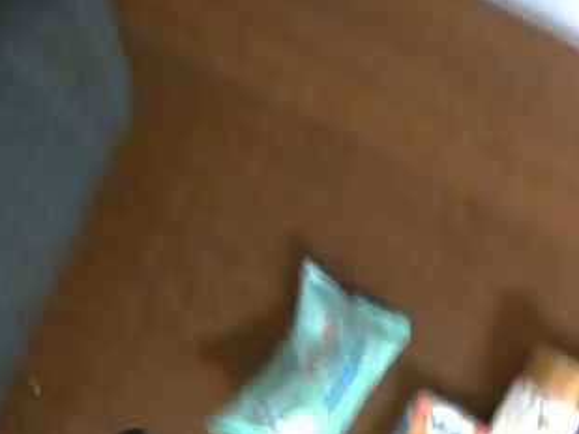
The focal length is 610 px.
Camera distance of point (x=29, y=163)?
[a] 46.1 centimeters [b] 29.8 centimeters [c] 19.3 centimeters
[b] 29.8 centimeters
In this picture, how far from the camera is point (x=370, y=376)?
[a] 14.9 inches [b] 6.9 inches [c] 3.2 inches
[a] 14.9 inches
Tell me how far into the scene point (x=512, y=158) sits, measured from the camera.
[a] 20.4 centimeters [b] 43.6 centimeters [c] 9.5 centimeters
[b] 43.6 centimeters
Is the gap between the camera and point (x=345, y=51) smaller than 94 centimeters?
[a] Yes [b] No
[a] Yes
